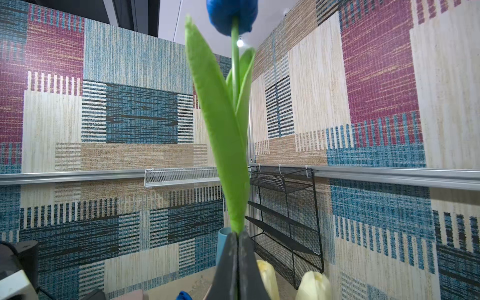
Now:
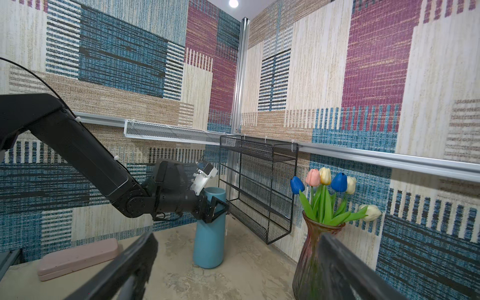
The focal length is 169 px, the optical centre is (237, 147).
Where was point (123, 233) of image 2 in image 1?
[150, 281]
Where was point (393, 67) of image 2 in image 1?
[398, 74]
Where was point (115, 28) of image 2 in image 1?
[133, 94]
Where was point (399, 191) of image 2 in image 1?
[446, 213]
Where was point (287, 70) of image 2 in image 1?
[289, 96]
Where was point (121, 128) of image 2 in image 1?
[142, 178]
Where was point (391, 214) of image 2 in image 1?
[445, 244]
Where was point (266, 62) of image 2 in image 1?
[268, 91]
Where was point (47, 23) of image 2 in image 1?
[82, 104]
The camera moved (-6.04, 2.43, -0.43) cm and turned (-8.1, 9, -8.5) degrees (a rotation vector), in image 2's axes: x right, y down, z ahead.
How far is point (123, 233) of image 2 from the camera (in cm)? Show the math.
In image 1: (150, 281)
Lens distortion: small, but non-square pixels can throw off triangulation
Depth by eye: about 66.4 cm
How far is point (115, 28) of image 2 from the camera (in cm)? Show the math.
In image 1: (133, 94)
Lens distortion: small, but non-square pixels can throw off triangulation
Depth by eye: about 57.2 cm
